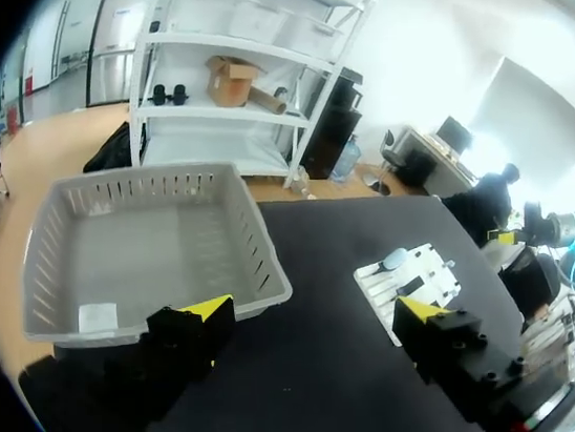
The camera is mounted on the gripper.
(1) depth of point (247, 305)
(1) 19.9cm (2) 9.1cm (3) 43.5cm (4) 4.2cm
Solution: (1)
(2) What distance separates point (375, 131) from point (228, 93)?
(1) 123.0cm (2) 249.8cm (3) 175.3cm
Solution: (3)
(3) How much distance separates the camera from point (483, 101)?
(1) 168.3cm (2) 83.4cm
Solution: (1)
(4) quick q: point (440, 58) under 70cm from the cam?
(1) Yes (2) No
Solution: (2)
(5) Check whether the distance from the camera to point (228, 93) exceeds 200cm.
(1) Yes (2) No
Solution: (2)
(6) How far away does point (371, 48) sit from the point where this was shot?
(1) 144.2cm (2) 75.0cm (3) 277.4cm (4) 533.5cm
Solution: (1)
